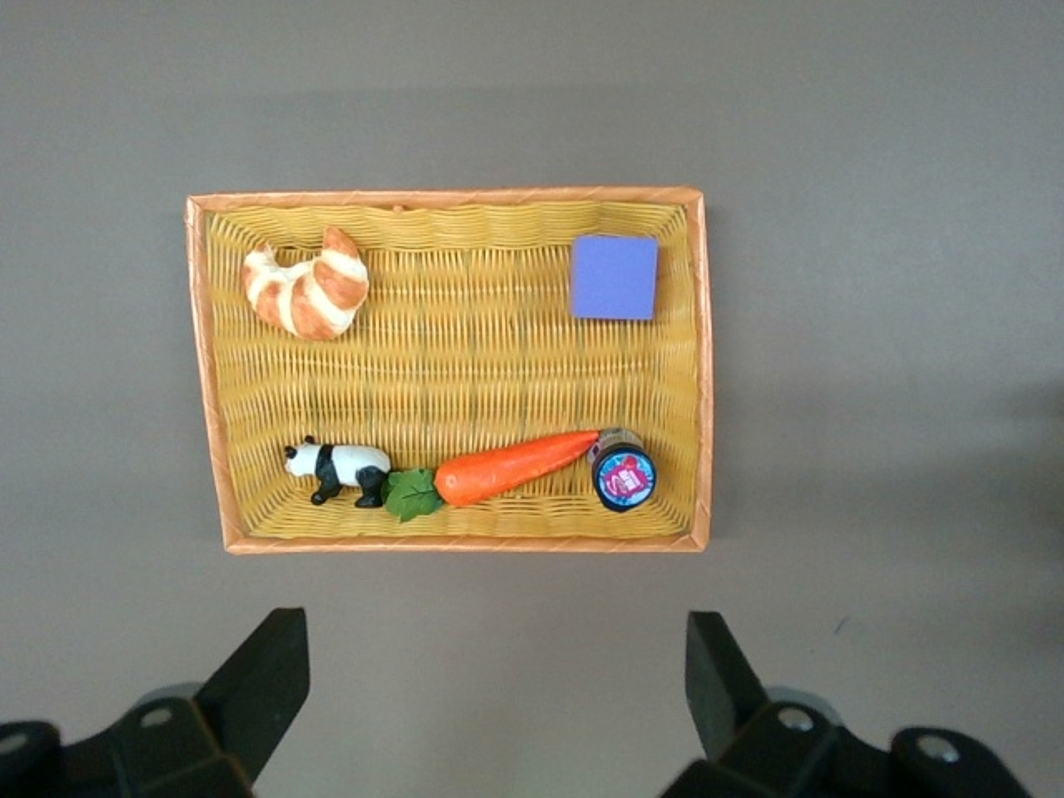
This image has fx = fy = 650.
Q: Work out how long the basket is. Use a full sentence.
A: The estimate for the length of the basket is 40 cm.
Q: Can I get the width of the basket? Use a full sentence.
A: The physical width of the basket comes out to 28 cm.
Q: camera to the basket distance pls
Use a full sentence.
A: The basket has a depth from the camera of 56 cm.
